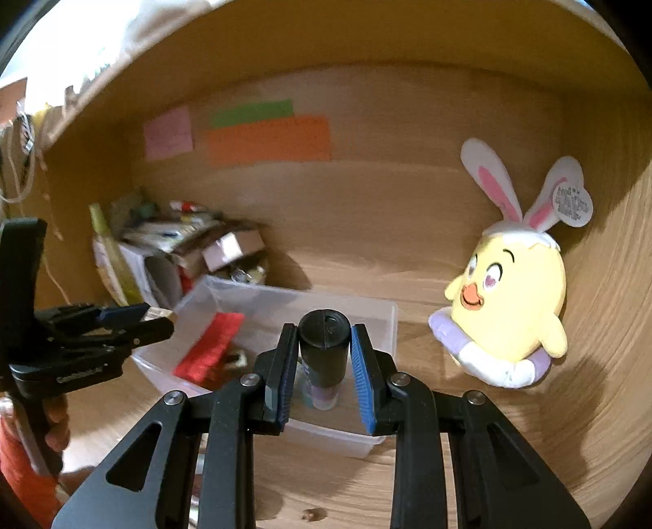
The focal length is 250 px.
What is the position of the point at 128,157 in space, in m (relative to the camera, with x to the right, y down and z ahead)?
(-0.438, -0.255, 0.402)

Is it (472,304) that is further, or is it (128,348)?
(472,304)

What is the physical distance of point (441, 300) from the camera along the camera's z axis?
365mm

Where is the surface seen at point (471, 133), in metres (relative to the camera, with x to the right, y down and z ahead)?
(0.183, -0.167, 0.233)

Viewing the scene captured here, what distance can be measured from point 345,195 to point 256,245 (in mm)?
159

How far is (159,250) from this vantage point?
30.0cm

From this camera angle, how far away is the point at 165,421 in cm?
5.2

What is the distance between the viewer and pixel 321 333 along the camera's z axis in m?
0.113

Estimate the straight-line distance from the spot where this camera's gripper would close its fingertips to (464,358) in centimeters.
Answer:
16.1

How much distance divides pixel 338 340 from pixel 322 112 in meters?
0.289

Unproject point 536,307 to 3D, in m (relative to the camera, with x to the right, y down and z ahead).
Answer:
(0.198, 0.034, 0.167)

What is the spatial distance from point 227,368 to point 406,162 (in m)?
0.333

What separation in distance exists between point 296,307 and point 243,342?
0.312 ft

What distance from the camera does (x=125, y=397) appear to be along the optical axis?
0.230 m

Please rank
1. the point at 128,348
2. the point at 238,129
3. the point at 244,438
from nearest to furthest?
the point at 244,438, the point at 128,348, the point at 238,129

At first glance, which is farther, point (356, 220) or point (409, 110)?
point (356, 220)

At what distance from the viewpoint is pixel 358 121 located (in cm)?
27.3

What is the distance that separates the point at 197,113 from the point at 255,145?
0.131 metres

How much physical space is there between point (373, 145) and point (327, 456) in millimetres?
355

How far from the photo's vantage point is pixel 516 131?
0.672 ft

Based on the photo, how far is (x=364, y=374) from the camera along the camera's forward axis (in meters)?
0.082

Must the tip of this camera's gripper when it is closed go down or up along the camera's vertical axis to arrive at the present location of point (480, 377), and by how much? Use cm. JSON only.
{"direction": "down", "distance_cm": 6.5}

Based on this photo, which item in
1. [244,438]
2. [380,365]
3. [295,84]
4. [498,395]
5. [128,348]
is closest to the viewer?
[244,438]

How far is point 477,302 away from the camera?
220mm

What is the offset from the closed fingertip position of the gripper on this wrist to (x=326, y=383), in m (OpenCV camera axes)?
(0.002, 0.029, 0.006)

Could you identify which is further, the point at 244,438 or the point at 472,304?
the point at 472,304

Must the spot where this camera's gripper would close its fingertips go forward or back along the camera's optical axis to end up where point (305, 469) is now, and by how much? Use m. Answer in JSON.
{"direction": "forward", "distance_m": 0.054}
